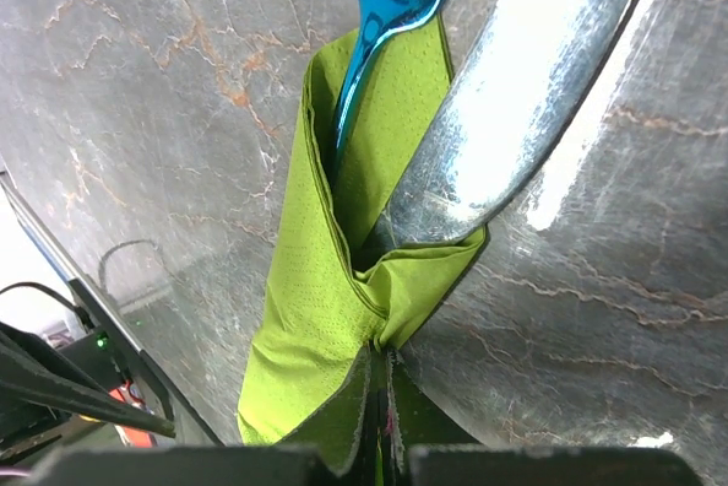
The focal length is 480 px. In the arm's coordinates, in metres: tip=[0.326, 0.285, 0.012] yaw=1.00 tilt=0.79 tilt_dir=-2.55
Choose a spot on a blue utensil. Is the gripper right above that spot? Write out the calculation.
Blue utensil: pixel (385, 15)
Where the gripper would land: (391, 352)
Gap right in the image ≈ 0.004 m
Gap up in the image ≈ 0.093 m
Image right, in the arm's axes = (cos(yaw), sin(yaw)) = (cos(1.00), sin(1.00)) = (0.540, 0.841)
Image up, in the arm's axes = (-sin(yaw), cos(yaw)) = (-0.841, 0.540)
Move = gap right × image right + gap up × image up = 0.004 × (0.540, 0.841) + 0.093 × (-0.841, 0.540) = (-0.076, 0.054) m
New position = tip + move = (0.326, 0.285) + (-0.076, 0.054) = (0.250, 0.339) m
Length of the move = √((-0.076)² + 0.054²) = 0.093 m
Lined up (within 0.02 m)? 0.093 ≥ 0.02, so no
